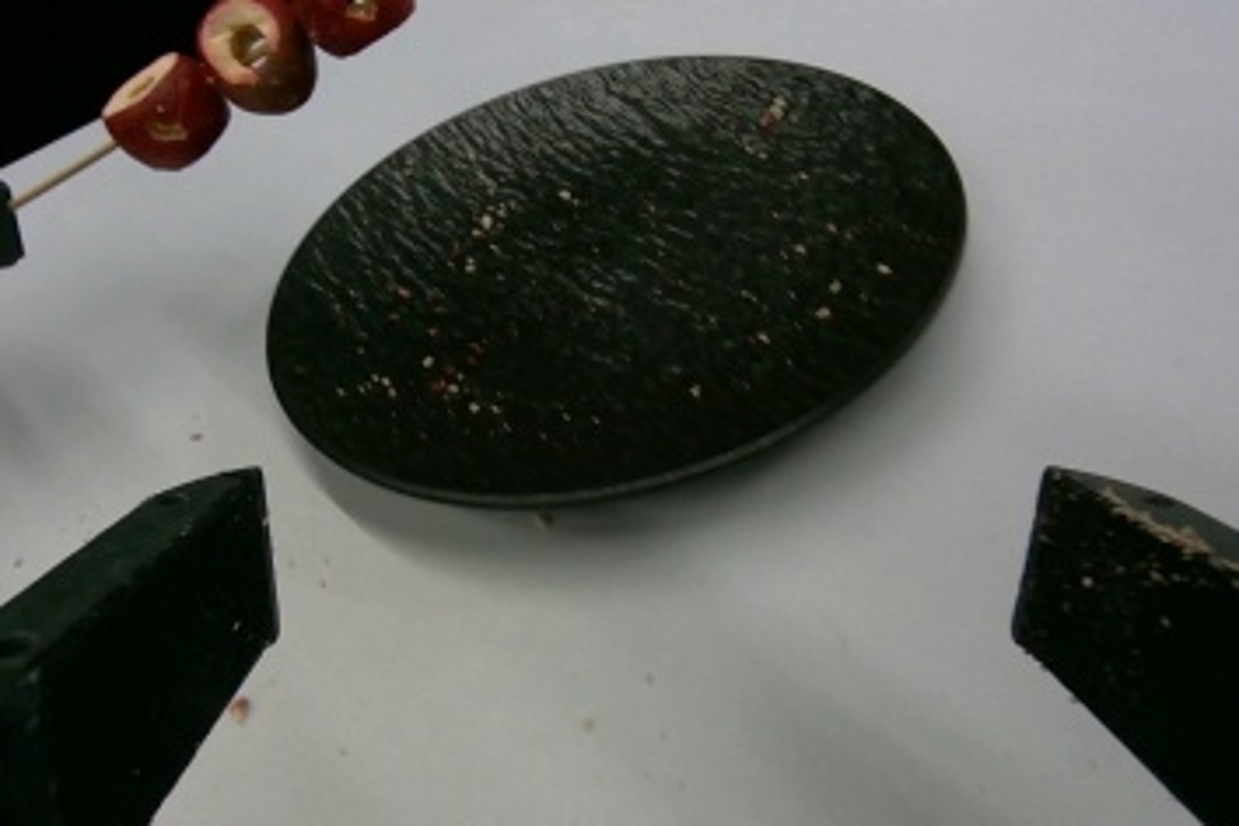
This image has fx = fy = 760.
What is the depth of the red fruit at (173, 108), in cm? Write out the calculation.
Physical size ≈ 3.1 cm
Edge pixels: (129, 153), (208, 74)
Apparent size = sqrt((208 - 129)^2 + (153 - 74)^2) = 112 px
Depth = focal length * physical size / apparent size = 760 * 3.1 / 112 = 21.0 cm
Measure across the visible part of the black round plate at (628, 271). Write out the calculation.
Physical size ≈ 20.0 cm
Edge pixels: (276, 393), (954, 167)
Apparent size = sqrt((954 - 276)^2 + (393 - 167)^2) = 715 px
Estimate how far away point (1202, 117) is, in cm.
23.3
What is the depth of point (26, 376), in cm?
29.5
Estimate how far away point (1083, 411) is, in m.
0.177
